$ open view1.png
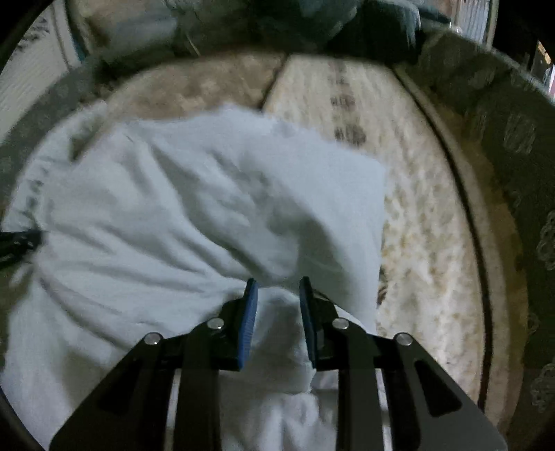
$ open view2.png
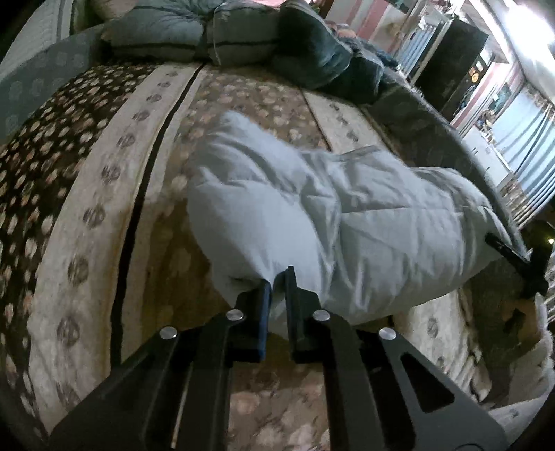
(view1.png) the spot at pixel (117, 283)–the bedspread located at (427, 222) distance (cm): 30
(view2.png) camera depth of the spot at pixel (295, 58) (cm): 69
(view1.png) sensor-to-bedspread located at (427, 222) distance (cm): 19
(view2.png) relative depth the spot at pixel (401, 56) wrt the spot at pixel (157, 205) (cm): 110
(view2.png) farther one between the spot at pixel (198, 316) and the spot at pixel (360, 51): spot at pixel (360, 51)
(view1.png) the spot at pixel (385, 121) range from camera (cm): 28
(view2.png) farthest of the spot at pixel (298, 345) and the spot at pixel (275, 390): spot at pixel (275, 390)
